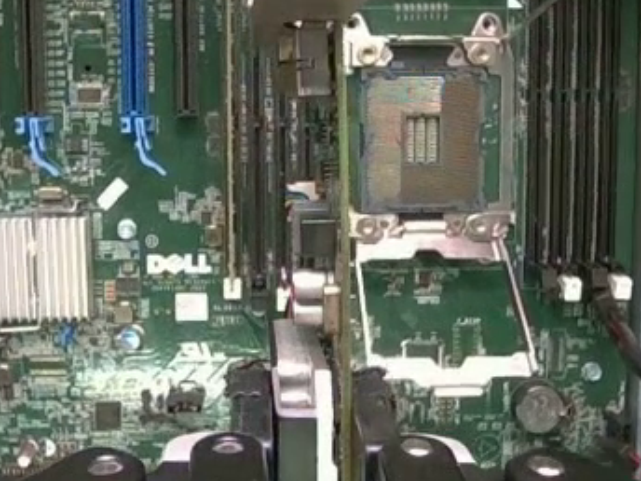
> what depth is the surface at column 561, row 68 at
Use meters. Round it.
The z-distance from the camera to the surface at column 561, row 68 is 0.30 m.
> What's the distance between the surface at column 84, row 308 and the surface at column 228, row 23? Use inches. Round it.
distance from the surface at column 84, row 308 to the surface at column 228, row 23 is roughly 5 in
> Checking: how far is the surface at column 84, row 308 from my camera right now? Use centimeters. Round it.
The surface at column 84, row 308 is at a depth of 29 cm.
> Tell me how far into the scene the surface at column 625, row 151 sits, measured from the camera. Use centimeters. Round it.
The z-distance from the camera to the surface at column 625, row 151 is 31 cm.
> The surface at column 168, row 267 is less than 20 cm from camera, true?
No.
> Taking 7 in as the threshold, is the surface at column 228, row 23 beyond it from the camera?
Yes.
